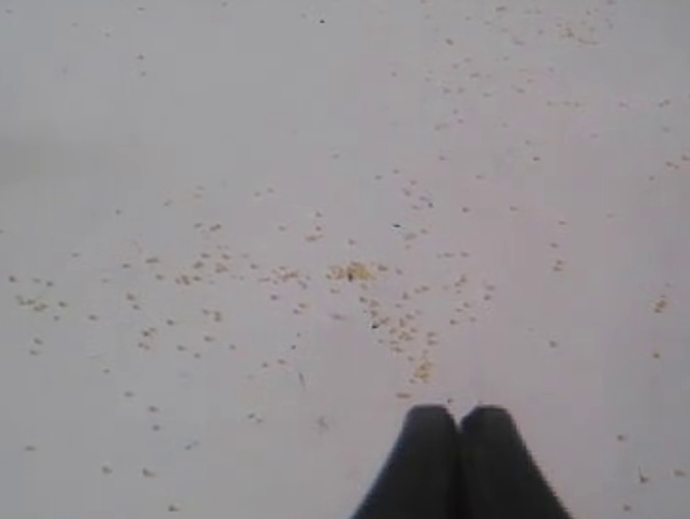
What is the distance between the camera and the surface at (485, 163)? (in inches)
About 13.6 inches from the camera.
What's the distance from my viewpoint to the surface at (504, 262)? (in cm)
Maybe 30.8 centimetres.
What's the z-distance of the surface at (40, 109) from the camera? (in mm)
Roughly 384 millimetres.
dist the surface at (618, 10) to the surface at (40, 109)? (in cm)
Roughly 25.1 centimetres in a straight line.
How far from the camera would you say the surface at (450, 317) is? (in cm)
Roughly 29.3 centimetres from the viewpoint.
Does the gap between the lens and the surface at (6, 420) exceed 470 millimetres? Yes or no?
No
